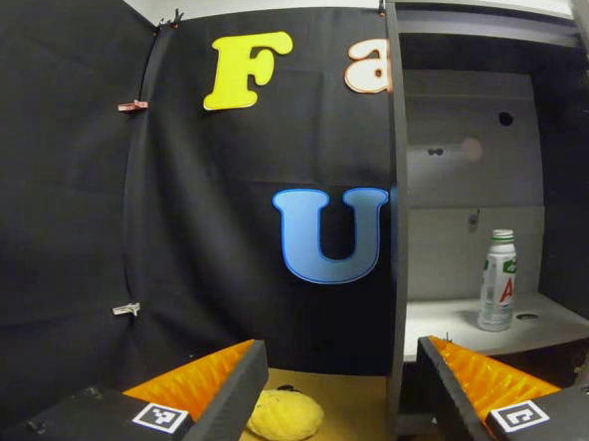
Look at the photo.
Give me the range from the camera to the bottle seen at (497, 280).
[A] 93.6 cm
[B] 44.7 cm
[B] 44.7 cm
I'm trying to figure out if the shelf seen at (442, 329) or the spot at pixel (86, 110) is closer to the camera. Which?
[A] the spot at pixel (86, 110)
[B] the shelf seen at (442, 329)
[B] the shelf seen at (442, 329)
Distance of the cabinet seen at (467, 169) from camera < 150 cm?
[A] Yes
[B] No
[A] Yes
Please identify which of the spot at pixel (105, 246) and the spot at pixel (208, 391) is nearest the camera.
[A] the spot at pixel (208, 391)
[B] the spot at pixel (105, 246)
[A] the spot at pixel (208, 391)
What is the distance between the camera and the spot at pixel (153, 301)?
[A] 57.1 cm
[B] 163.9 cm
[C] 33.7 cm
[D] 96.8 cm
[D] 96.8 cm
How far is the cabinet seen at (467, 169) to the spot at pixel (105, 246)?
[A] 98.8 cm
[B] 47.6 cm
[A] 98.8 cm
